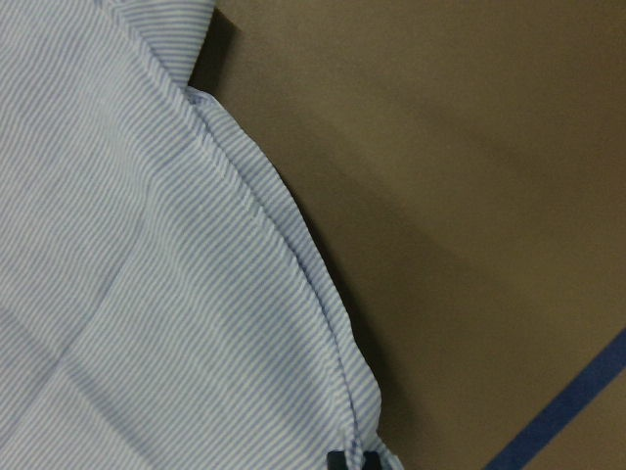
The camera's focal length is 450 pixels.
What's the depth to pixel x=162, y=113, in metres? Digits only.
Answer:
0.188
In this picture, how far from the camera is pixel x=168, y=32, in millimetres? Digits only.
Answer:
188
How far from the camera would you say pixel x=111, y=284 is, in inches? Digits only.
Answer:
7.8
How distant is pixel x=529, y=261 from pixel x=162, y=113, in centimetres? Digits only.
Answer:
15.7
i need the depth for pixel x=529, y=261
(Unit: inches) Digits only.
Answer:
6.7
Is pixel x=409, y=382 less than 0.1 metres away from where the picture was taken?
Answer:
no
